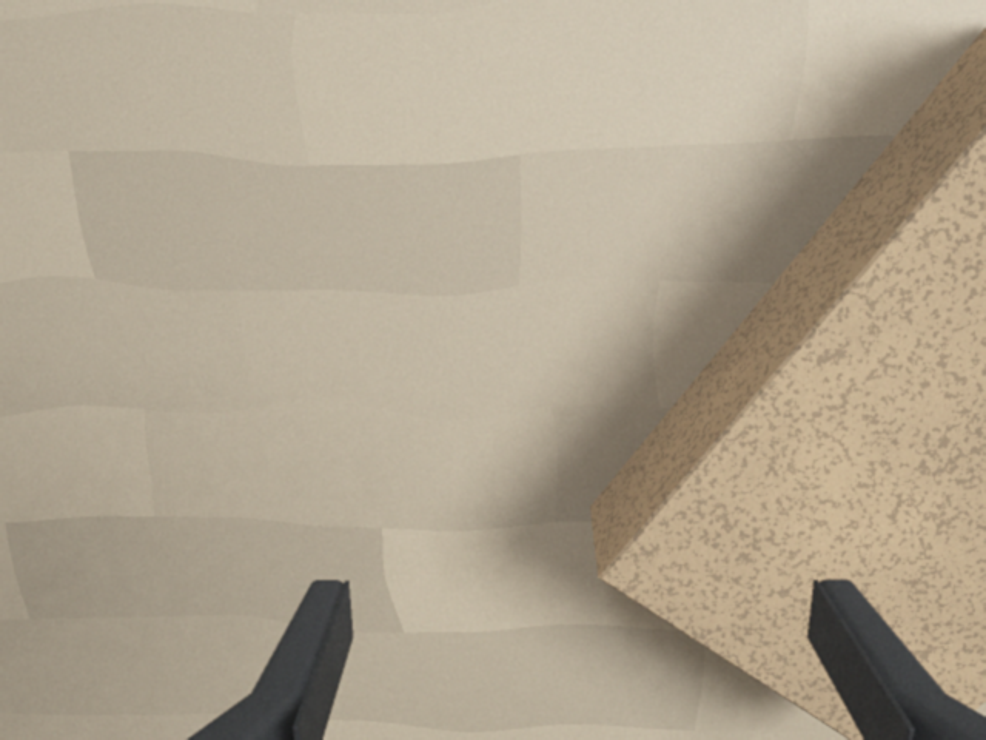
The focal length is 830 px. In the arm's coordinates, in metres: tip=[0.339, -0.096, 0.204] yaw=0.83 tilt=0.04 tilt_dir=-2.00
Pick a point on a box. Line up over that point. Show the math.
Box: pixel (837, 433)
Spot straight below the gripper: (562, 369)
Error right in the image: about 0.066 m
Error up in the image: about -0.003 m
Image right, in the arm's axes = (cos(yaw), sin(yaw)) = (cos(0.83), sin(0.83)) = (0.675, 0.738)
Image up, in the arm's axes = (-sin(yaw), cos(yaw)) = (-0.738, 0.675)
Move = error right * image right + error up * image up = 0.066 * (0.675, 0.738) + (-0.003) * (-0.738, 0.675) = (0.047, 0.047) m
Target = tip + move = (0.339, -0.096) + (0.047, 0.047) = (0.386, -0.049) m
Distance to move = sqrt(0.047^2 + 0.047^2) = 0.066 m
Lined up to begin with (within 0.02 m)? 0.066 >= 0.02, so no
